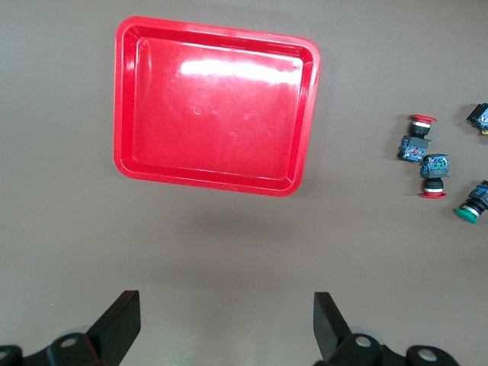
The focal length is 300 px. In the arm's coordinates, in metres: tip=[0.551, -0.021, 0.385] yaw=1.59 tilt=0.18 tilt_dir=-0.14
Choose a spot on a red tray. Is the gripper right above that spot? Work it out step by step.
Red tray: at (214, 101)
Going straight down, the gripper lands at: (246, 163)
Offset right in the picture ≈ -0.054 m
Offset up in the picture ≈ 0.111 m
Picture right, in the arm's axes = (cos(yaw), sin(yaw)) = (cos(1.59), sin(1.59)) = (-0.019, 1.000)
Picture up, in the arm's axes = (-sin(yaw), cos(yaw)) = (-1.000, -0.019)
Move = offset right × picture right + offset up × picture up = -0.054 × (-0.019, 1.000) + 0.111 × (-1.000, -0.019) = (-0.110, -0.056) m
New position = tip + move = (0.551, -0.021) + (-0.110, -0.056) = (0.441, -0.077) m
Distance to move = √((-0.110)² + (-0.056)²) = 0.123 m
Lined up (within 0.02 m)? 0.123 ≥ 0.02, so no
